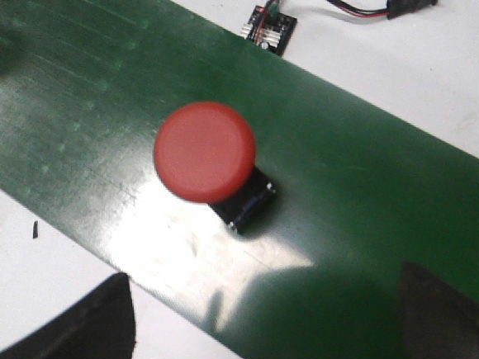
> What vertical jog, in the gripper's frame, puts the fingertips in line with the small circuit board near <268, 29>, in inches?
Up by 3.0 in
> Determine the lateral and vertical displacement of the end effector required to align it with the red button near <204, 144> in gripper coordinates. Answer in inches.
Left by 0.9 in, then up by 1.4 in
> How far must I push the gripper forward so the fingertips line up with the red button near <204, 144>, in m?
Approximately 0.039 m
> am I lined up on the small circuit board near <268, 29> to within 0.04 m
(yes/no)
No
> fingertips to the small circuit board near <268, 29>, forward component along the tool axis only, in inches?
Approximately 8.9 in
